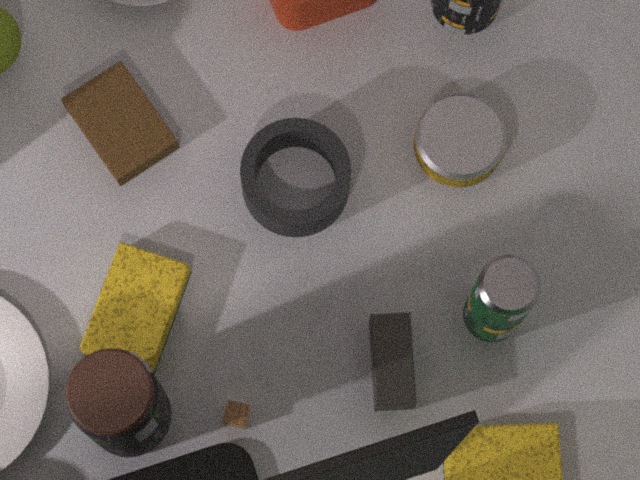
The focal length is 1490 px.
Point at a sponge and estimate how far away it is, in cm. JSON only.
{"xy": [137, 304], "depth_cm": 135.4}
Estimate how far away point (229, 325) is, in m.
1.377
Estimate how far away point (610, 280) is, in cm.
139.1
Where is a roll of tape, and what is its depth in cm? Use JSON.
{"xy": [290, 138], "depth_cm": 139.3}
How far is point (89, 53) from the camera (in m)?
1.442
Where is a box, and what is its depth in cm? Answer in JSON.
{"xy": [120, 123], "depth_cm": 140.0}
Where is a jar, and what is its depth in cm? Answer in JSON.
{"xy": [118, 402], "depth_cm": 120.4}
